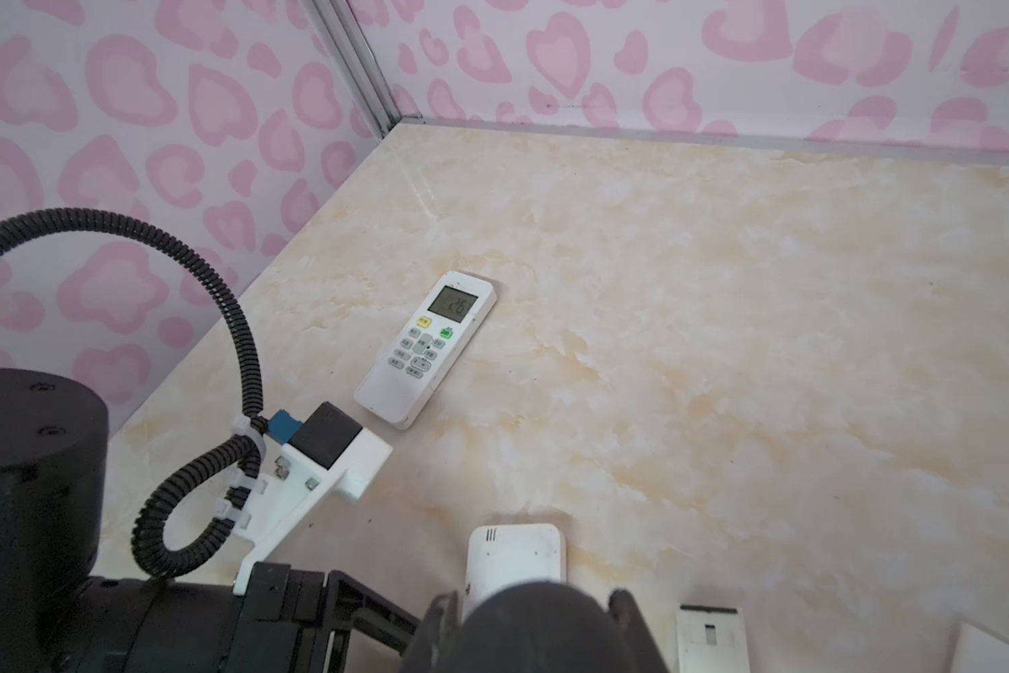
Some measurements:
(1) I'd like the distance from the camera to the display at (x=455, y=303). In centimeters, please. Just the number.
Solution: 37.3
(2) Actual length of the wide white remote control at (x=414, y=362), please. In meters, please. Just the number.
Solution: 0.130
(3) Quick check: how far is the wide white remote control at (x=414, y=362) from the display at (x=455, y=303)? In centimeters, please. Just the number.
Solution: 5.8
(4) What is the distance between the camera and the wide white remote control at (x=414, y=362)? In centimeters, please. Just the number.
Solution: 35.0
